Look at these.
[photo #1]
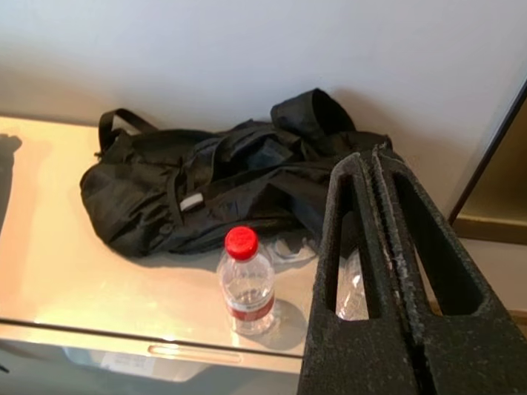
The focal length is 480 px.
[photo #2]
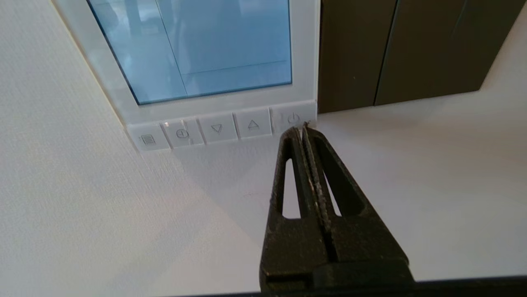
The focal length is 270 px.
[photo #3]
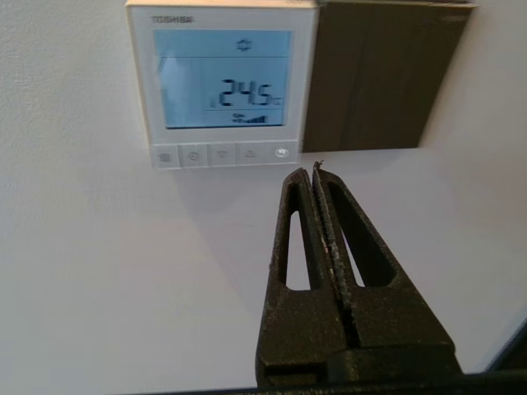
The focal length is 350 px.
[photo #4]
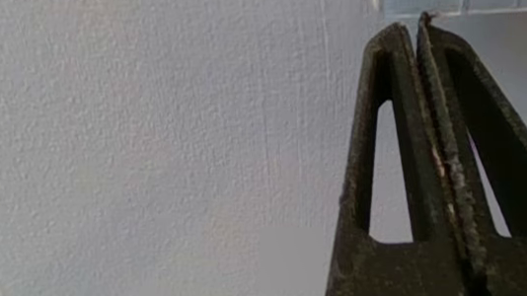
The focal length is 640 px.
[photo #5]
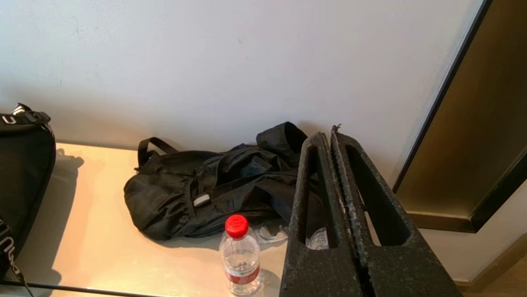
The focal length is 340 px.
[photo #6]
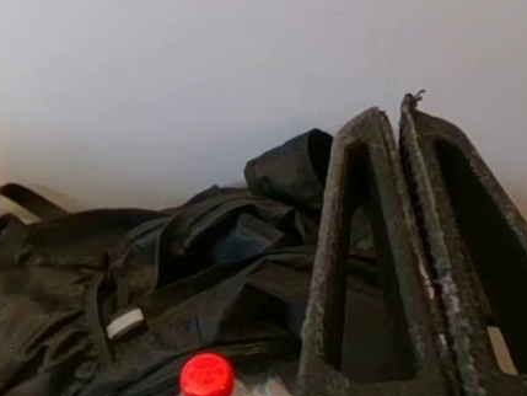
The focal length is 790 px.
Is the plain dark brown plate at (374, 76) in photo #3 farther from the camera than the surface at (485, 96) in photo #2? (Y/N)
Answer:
Y
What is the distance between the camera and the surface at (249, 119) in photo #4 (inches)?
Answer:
6.1
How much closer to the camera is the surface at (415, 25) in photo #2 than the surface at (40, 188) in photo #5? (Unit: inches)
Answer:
21.4
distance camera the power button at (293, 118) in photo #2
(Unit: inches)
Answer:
4.7
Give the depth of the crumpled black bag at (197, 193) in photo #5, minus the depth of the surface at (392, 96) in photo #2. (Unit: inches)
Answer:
21.3
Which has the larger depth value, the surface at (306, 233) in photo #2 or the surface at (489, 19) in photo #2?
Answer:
surface at (489, 19) in photo #2
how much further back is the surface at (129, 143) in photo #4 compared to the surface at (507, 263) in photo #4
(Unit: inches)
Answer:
3.2
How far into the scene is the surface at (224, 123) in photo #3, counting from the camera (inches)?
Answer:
8.1
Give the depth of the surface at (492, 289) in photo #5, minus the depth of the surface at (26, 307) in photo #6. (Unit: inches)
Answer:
34.0
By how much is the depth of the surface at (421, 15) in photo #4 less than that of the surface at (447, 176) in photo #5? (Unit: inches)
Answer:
28.4
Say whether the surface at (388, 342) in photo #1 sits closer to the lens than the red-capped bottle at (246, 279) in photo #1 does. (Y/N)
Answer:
Y
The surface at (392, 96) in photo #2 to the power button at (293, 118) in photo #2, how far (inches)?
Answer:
2.0
